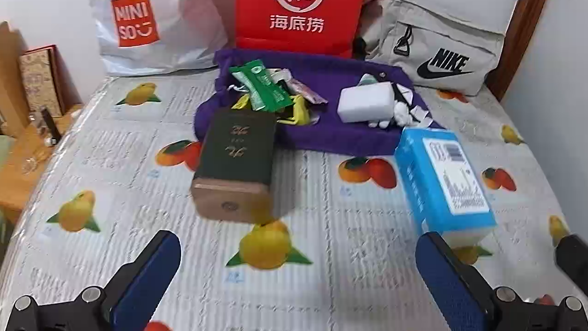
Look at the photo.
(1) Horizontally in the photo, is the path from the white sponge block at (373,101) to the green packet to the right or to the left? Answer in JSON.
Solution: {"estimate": "left"}
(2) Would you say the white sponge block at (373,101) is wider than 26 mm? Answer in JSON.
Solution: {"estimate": true}
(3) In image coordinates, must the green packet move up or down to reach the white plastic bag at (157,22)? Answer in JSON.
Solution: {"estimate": "up"}
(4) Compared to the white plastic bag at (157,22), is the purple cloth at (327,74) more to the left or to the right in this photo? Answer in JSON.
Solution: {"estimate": "right"}
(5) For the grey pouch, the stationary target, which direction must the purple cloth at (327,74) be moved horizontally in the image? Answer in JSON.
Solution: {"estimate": "right"}
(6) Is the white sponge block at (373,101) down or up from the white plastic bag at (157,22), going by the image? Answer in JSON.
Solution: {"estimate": "down"}
